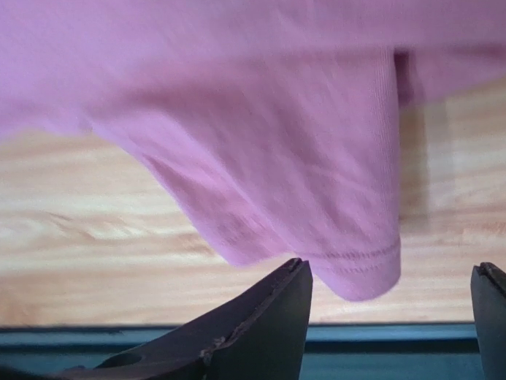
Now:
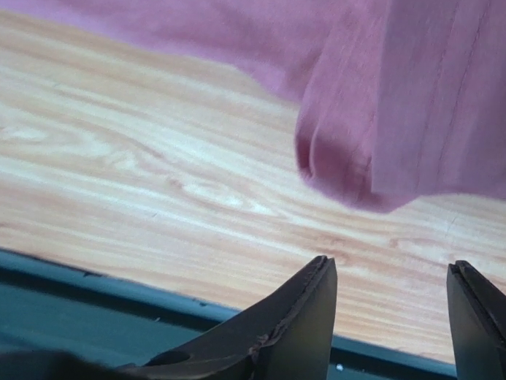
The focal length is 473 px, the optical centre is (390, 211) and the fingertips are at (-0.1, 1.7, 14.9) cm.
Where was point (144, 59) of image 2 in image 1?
[16, 155]
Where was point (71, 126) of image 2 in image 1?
[18, 218]
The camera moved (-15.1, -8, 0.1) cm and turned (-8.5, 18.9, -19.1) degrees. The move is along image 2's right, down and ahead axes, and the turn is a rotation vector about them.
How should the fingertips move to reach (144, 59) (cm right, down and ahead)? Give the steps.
In image 1: (16, 155)
Lens distortion: small
Corrected for the turn = (16, 155) rotated by (8.5, -18.9, 19.1) degrees = (-300, -179)
Shift in x = -300 - 144 = -444 px
Pixels from centre = -300 - 390 = -690 px
Depth = (focal length * move right - pixels from centre * move ahead) / shift = (473 * (-15.1) - (-690) * 0.1) / (-444) = (-7142.3 - (-69)) / (-444) = -7073.3 / (-444) = 15.9 cm
Right of the camera ~ -8.4 cm
Down from the camera ~ -5.2 cm
Offset = (right, down, depth) - fingertips = (-8.4, -5.2, 15.9) - (-0.1, 1.7, 14.9) = (-8.3, -6.9, 1.0) cm
Between the fingers? no
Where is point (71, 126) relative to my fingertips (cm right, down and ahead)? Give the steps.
In image 1: (18, 218)
Lens distortion: small
Corrected for the turn = (18, 218) rotated by (8.5, -18.9, 19.1) degrees = (-316, -83)
Shift in x = -316 - 71 = -387 px
Pixels from centre = -316 - 390 = -706 px
Depth = (focal length * move right - pixels from centre * move ahead) / shift = (473 * (-15.1) - (-706) * 0.1) / (-387) = (-7142.3 - (-70.6)) / (-387) = -7071.7 / (-387) = 18.3 cm
Right of the camera ~ -12.5 cm
Down from the camera ~ -3.3 cm
Offset = (right, down, depth) - fingertips = (-12.5, -3.3, 18.3) - (-0.1, 1.7, 14.9) = (-12.4, -5.0, 3.4) cm
Between the fingers? no
